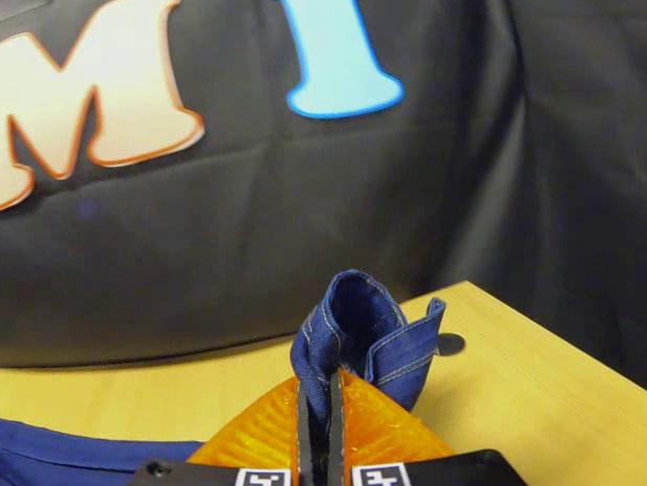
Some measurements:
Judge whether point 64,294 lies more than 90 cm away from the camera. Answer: Nope
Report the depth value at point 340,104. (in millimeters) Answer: 407 mm
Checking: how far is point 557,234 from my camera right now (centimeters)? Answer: 61.0 cm
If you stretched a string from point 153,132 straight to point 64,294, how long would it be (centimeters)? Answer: 29.1 cm
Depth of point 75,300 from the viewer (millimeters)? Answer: 375 mm
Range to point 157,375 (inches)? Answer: 16.9 in
